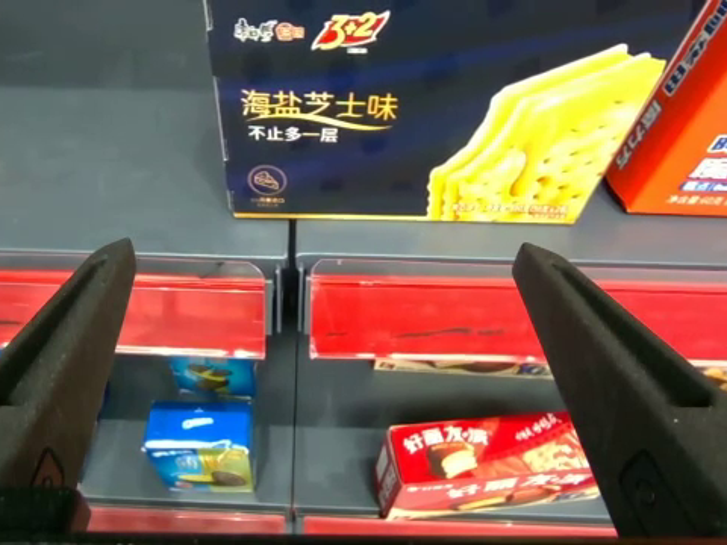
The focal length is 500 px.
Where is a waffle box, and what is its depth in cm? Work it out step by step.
Position in the image: (432, 111)
Edge pixels: (220, 112), (638, 112)
Span in pixels = 638 - 220 = 418 px
True span ≈ 15.6 cm
Distance from the camera = focal length · true span / span in pixels = 500 · 15.6 / 418 = 18.7 cm
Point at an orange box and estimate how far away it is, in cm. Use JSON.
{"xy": [694, 167], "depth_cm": 20.5}
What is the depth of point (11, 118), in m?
0.279
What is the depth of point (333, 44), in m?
0.168
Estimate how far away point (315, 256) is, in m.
0.215
